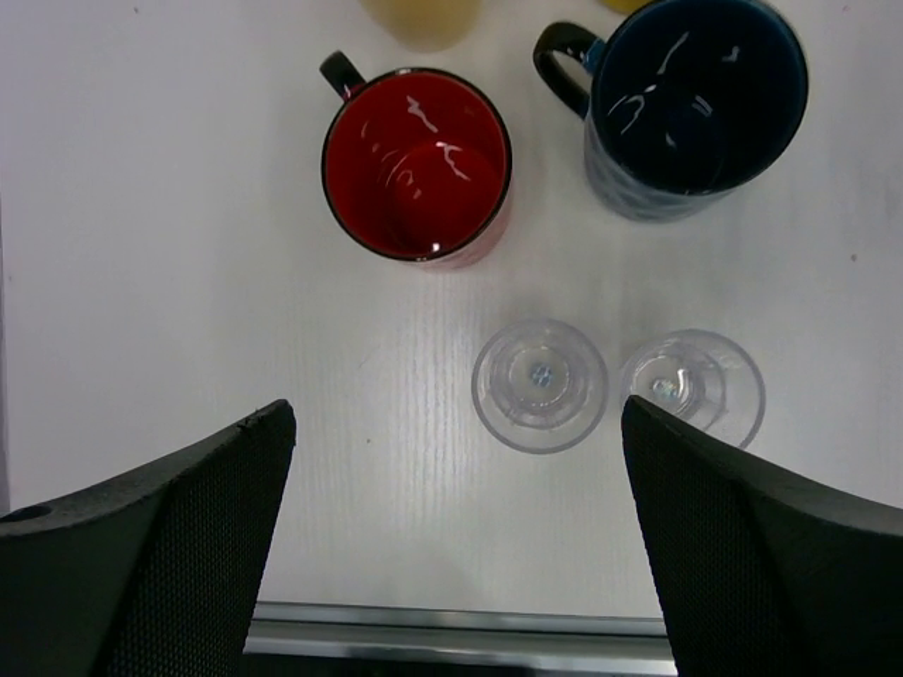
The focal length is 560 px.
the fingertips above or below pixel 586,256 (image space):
below
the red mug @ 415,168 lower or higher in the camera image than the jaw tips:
higher
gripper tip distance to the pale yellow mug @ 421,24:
0.235 m
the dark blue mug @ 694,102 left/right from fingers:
0.129 m right
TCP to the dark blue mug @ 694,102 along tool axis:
0.207 m
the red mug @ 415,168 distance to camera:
0.325 m
